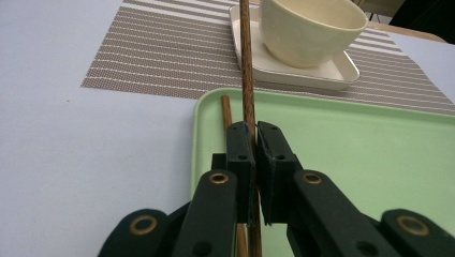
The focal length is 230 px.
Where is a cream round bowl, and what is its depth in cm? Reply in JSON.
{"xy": [310, 29], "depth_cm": 21.7}
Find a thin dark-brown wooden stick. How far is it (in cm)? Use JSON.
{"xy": [254, 244], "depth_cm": 8.4}
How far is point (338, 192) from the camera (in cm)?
6.4
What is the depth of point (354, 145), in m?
0.21
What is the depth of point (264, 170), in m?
0.09
